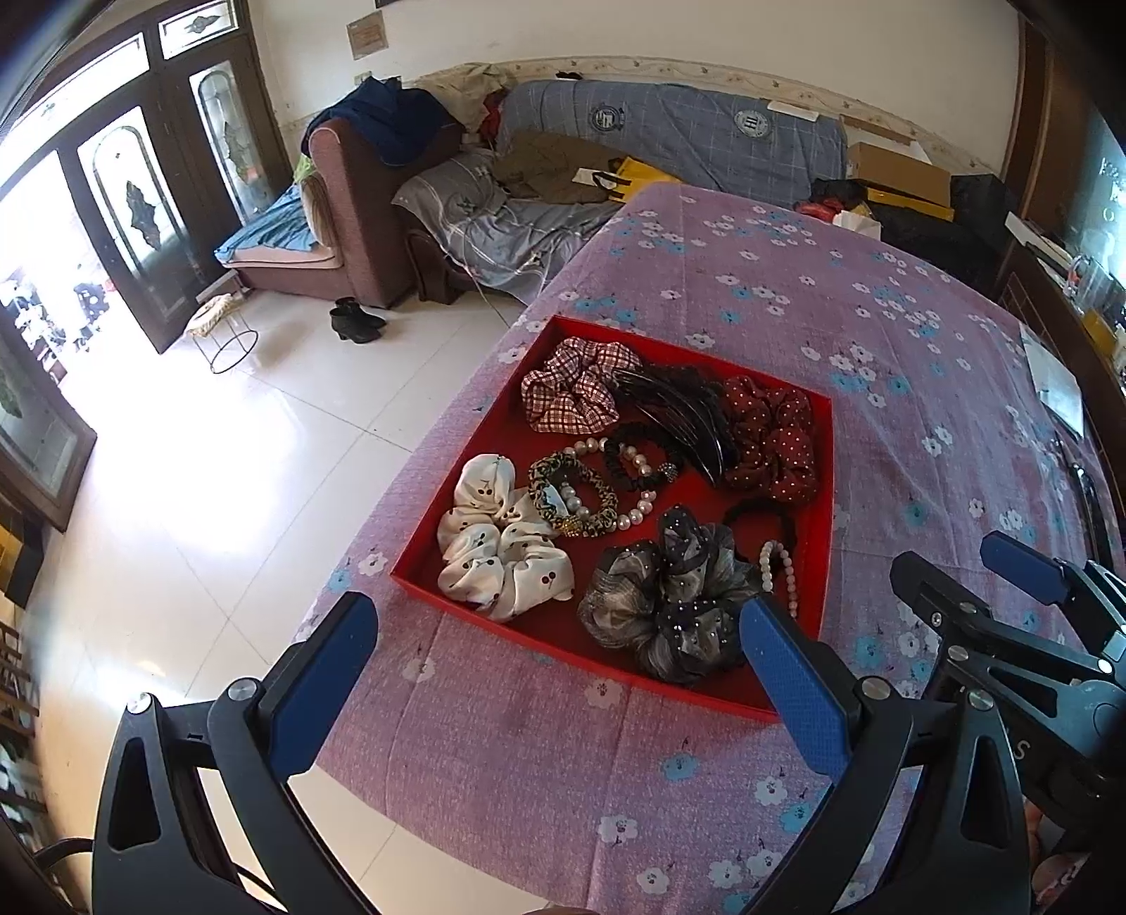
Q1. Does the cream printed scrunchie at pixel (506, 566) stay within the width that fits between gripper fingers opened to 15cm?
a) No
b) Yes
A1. b

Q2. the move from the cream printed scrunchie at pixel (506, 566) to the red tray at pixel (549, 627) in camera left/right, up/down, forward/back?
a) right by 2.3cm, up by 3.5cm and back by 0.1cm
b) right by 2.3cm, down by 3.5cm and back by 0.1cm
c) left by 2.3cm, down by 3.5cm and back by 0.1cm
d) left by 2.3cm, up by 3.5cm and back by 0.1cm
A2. b

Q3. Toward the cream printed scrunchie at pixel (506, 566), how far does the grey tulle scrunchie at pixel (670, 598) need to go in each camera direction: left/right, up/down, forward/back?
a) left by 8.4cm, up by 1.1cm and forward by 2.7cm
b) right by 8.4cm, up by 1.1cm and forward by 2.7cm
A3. a

